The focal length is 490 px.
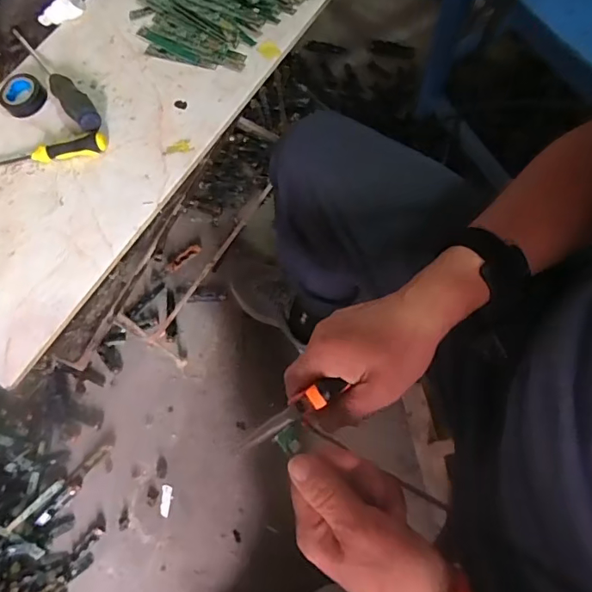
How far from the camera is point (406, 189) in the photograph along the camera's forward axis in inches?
18.33

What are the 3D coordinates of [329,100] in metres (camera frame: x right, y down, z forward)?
(0.069, -0.402, 0.980)

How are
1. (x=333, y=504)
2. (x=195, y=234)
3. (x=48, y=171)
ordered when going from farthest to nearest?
(x=195, y=234) → (x=48, y=171) → (x=333, y=504)

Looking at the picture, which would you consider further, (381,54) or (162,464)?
(381,54)

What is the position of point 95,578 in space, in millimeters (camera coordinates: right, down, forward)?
(-319, 448, 787)

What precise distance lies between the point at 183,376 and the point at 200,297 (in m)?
0.151

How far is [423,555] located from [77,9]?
0.688m

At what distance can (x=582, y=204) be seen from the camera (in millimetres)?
357

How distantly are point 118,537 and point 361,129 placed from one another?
73.9cm

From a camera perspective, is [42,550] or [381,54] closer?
[42,550]

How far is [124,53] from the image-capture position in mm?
575

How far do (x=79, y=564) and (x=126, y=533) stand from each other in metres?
0.083

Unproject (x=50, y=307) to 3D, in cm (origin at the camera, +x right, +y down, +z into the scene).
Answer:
(-24.0, 1.1, 46.7)

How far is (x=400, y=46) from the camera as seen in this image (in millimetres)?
1023

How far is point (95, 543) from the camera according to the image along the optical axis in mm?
803

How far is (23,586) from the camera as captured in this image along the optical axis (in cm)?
77.6

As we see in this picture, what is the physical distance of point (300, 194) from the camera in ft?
1.597

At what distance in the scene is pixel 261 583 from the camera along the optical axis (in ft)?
2.545

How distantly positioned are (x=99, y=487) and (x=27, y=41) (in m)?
0.697

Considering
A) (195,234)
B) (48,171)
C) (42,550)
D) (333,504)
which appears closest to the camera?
(333,504)

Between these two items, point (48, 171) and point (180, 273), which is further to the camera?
point (180, 273)

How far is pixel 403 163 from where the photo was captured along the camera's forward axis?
483 mm

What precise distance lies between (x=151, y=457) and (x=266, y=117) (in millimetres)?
678
